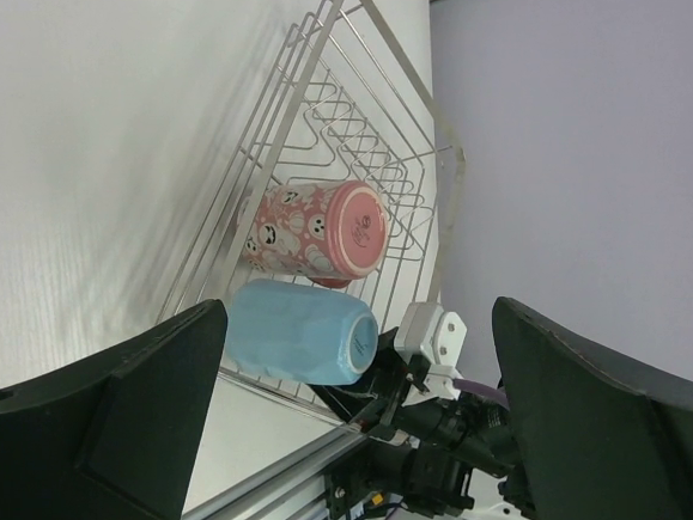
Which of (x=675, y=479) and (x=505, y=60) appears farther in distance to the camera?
(x=505, y=60)

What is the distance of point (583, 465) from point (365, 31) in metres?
0.681

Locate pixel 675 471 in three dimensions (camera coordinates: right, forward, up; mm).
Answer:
(45, 62, -29)

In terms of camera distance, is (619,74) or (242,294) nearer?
(242,294)

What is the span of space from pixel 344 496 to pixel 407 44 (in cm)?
68.3

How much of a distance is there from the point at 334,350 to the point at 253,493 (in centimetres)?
25.5

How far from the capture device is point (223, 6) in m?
0.461

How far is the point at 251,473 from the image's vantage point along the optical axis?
1.624ft

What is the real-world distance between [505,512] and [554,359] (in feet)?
1.747

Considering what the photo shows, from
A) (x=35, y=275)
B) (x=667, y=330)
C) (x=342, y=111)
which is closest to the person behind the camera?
(x=35, y=275)

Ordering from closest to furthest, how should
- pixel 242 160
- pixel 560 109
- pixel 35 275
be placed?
pixel 35 275
pixel 242 160
pixel 560 109

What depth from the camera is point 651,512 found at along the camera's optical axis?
69 millimetres

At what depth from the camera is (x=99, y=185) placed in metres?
0.368

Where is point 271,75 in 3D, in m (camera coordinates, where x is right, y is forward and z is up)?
(-0.083, 0.508, 0.202)

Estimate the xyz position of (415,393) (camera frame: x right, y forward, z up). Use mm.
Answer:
(53, 358, -102)

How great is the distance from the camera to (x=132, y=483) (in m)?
0.091

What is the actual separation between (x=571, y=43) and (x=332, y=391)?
0.688 m

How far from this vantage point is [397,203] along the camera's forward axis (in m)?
0.717

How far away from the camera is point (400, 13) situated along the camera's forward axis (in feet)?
2.424

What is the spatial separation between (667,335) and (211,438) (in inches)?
26.10

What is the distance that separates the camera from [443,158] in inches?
33.98

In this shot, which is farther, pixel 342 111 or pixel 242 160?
pixel 342 111

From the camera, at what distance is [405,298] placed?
0.746 metres
